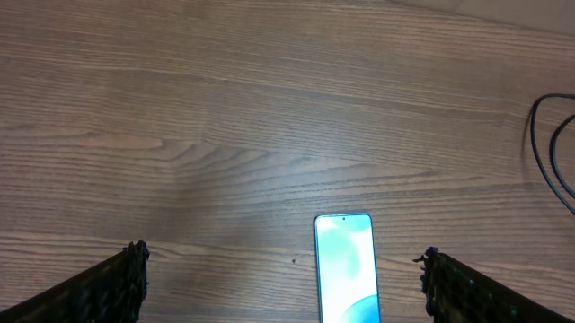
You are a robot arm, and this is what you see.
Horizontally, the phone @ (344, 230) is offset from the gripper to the right.
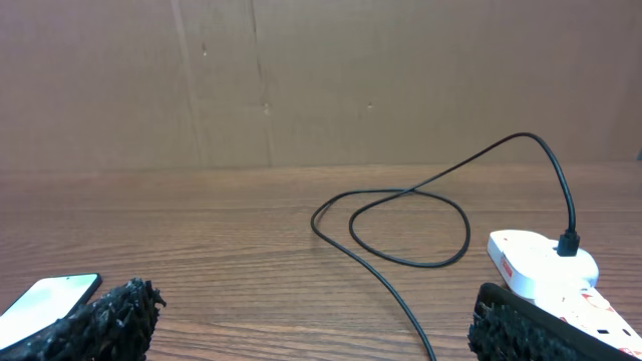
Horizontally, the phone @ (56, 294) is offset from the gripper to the left.
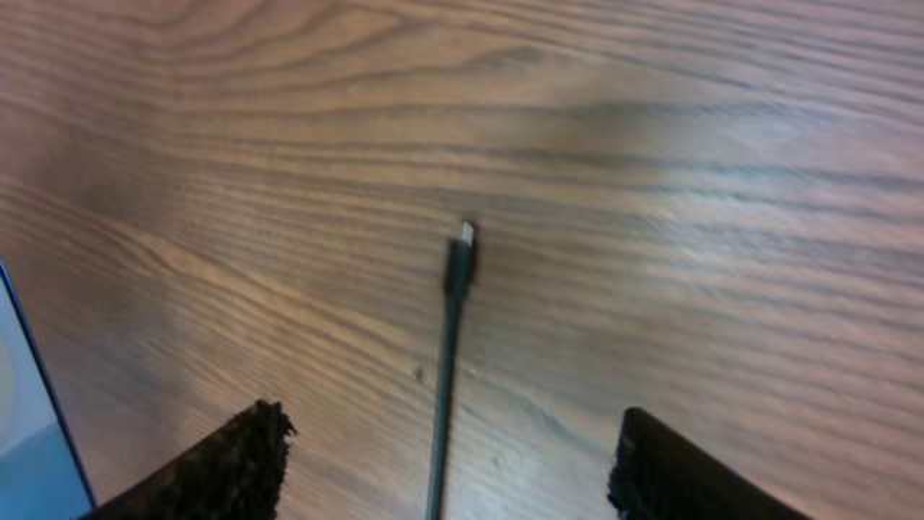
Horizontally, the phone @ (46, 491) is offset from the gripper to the left.
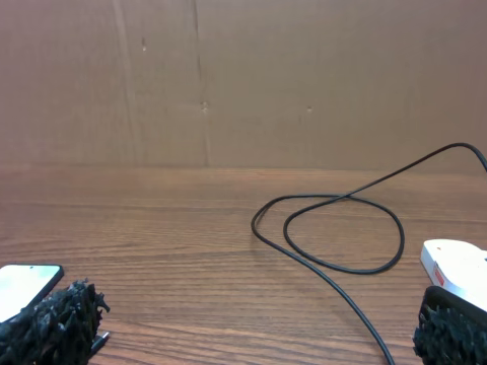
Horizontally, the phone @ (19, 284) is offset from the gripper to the left.
